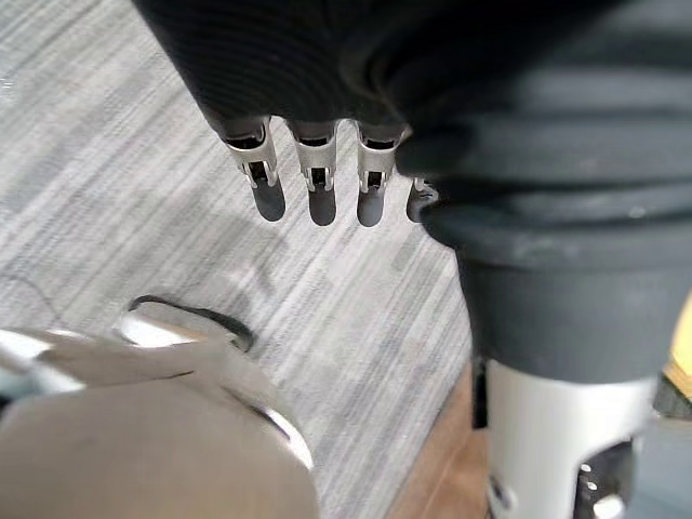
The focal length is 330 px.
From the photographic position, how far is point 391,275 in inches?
25.20

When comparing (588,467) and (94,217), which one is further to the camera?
(94,217)

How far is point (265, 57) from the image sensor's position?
0.066 metres

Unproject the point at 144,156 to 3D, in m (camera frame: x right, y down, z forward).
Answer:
(-0.320, -0.174, 0.496)

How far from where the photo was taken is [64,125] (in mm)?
462

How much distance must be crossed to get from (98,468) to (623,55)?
12.3cm

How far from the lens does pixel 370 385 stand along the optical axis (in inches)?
23.90

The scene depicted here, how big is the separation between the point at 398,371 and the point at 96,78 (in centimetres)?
68.7

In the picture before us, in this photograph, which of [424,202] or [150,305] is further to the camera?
[150,305]

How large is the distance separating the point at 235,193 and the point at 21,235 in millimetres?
284

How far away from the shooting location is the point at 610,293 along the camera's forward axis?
0.146ft

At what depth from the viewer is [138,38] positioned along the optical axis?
0.504m

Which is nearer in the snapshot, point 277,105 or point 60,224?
point 277,105

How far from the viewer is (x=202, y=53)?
67mm

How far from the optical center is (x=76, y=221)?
1.510 ft

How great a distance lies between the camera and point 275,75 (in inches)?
2.84

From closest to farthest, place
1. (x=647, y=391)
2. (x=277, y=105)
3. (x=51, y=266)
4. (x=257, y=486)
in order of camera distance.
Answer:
(x=647, y=391) → (x=277, y=105) → (x=257, y=486) → (x=51, y=266)

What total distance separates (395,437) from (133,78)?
0.748m

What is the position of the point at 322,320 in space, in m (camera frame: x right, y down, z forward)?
(-0.058, 0.090, 0.582)

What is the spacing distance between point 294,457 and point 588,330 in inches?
5.38

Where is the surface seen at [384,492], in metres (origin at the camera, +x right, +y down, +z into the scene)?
(0.054, 0.410, 0.604)

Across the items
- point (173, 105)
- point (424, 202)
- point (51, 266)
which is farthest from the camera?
point (173, 105)

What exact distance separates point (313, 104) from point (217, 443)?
0.111m
